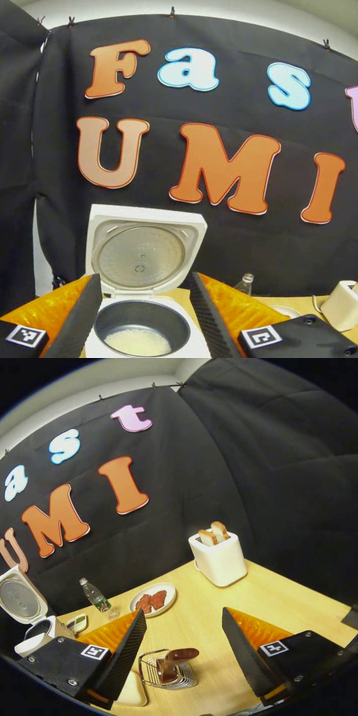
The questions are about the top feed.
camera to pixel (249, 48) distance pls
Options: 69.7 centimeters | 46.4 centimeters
69.7 centimeters
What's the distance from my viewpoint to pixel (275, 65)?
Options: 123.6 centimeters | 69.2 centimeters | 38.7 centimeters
69.2 centimeters
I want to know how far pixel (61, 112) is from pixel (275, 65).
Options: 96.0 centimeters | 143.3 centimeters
96.0 centimeters
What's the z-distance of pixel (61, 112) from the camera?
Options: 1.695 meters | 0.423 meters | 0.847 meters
0.847 meters
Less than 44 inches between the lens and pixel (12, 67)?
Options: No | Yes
Yes
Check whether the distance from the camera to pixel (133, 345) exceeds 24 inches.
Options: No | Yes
No
